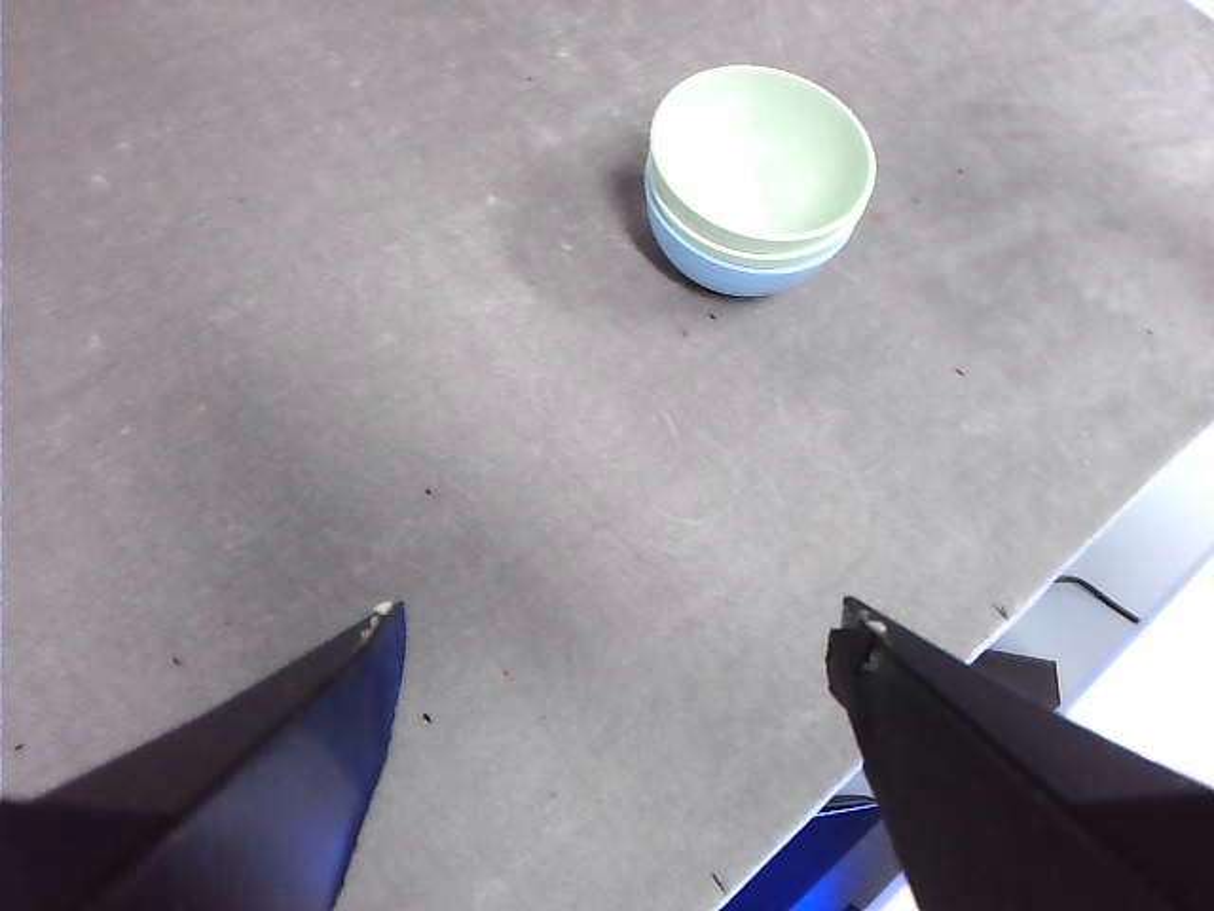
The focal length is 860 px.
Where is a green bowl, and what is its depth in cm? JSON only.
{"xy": [765, 162], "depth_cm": 59.5}
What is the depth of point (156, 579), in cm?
44.6
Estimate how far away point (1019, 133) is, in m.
0.702
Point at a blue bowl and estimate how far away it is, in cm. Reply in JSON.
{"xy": [731, 279], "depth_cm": 54.6}
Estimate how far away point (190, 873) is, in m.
0.077
